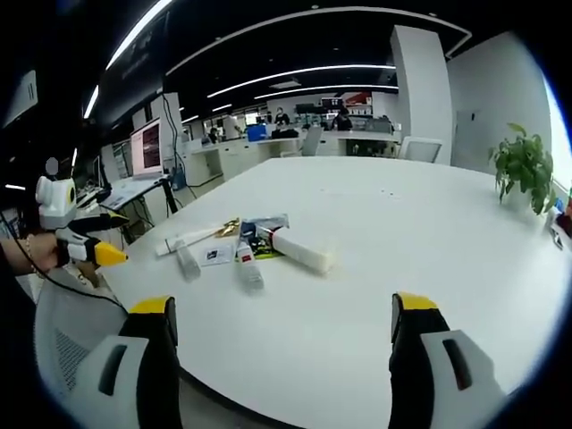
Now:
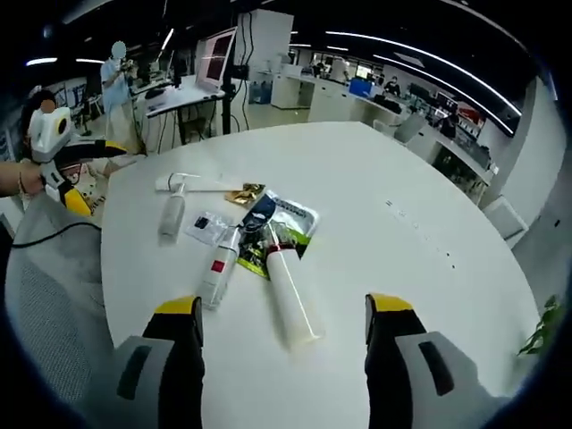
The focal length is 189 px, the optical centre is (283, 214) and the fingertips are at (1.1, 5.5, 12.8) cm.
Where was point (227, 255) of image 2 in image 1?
[247, 250]
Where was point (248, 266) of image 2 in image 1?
[263, 257]
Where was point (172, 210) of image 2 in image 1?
[186, 254]
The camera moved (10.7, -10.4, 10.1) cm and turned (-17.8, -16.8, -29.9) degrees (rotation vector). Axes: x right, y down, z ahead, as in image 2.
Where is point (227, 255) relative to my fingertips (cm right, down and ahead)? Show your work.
Same point in image 1: (247, 250)
Lens distortion: small
Without the rotation = (247, 250) rotated by (17.8, 16.8, 29.9) degrees = (303, 185)
Disparity in x = 303 - 227 = 76 px
Pixels from centre = 303 - 283 = 20 px
Depth = (focal length · move right - pixels from centre · move ahead) / disparity = (189 · 10.7 - 20 · 10.1) / 76 = (2022.3 - 202) / 76 = 1820.3 / 76 = 24.0 cm
Right of the camera ≈ -7.4 cm
Down from the camera ≈ 5.4 cm
From the fingertips = (right, down, depth) - fingertips = (-7.4, 5.4, 24.0) - (1.1, 5.5, 12.8) = (-8.5, -0.1, 11.2) cm
Between the fingers? no
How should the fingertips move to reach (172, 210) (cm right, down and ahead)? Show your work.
Same point in image 1: (186, 254)
Lens distortion: large, but it mostly cancels out here
Without the rotation = (186, 254) rotated by (17.8, 16.8, 29.9) degrees = (254, 160)
Disparity in x = 254 - 172 = 82 px
Pixels from centre = 254 - 283 = -29 px
Depth = (focal length · move right - pixels from centre · move ahead) / disparity = (189 · 10.7 - (-29) · 10.1) / 82 = (2022.3 - (-292.9)) / 82 = 2315.2 / 82 = 28.2 cm
Right of the camera ≈ -18.9 cm
Down from the camera ≈ -0.7 cm
From the fingertips = (right, down, depth) - fingertips = (-18.9, -0.7, 28.2) - (1.1, 5.5, 12.8) = (-20.0, -6.2, 15.4) cm
Between the fingers? no
